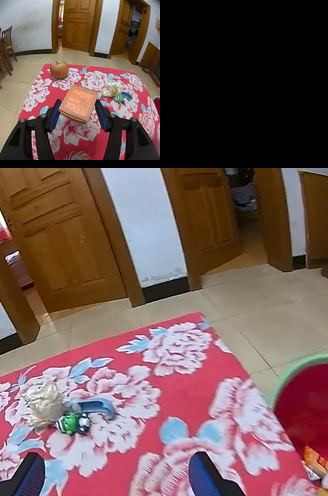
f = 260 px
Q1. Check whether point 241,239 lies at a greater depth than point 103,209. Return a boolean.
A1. true

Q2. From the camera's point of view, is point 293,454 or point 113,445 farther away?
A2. point 113,445

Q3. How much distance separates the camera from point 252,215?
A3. 11 feet

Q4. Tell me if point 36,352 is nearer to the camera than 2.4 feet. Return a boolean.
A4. false

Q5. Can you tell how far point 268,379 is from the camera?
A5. 3 feet

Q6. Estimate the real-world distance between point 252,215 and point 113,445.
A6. 12 feet

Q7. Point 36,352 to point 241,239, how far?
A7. 9 feet

